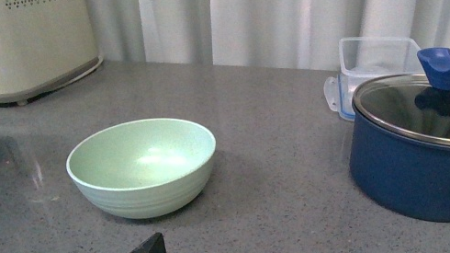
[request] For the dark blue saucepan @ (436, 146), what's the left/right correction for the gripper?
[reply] 12.2 cm to the right
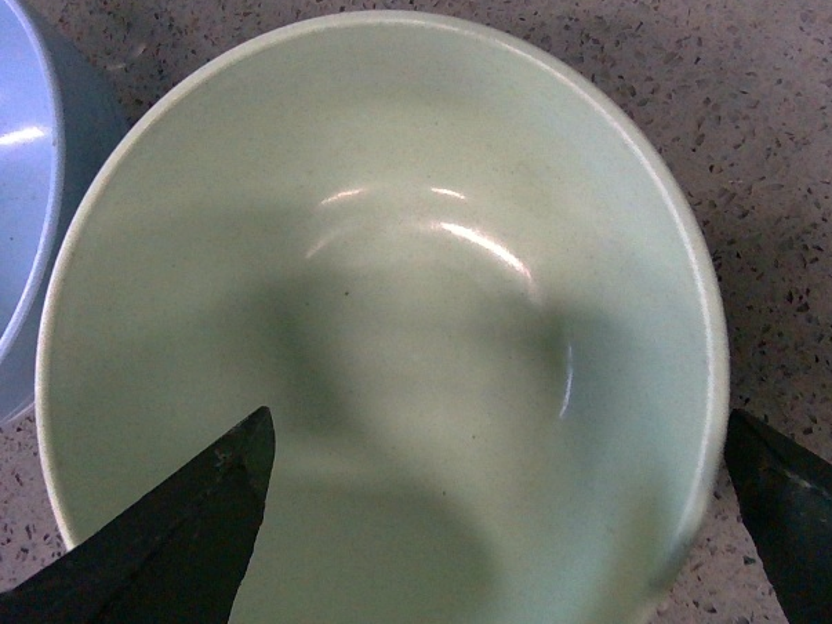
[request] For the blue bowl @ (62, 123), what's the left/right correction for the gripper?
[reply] 9.3 cm to the left
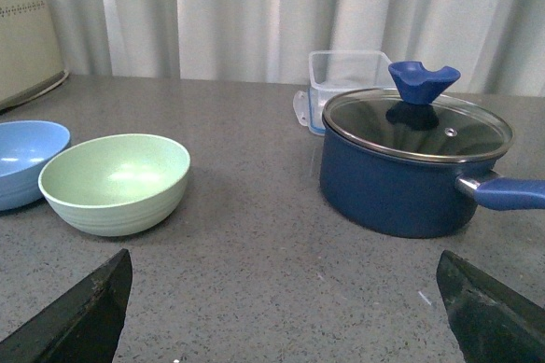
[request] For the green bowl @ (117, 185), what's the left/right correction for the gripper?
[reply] 15.1 cm to the left
